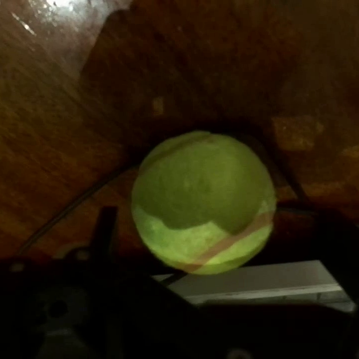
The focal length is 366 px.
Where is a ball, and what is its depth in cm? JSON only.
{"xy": [202, 199], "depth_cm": 14.0}
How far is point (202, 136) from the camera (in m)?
0.155
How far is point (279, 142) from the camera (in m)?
0.186
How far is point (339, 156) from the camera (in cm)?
19.1
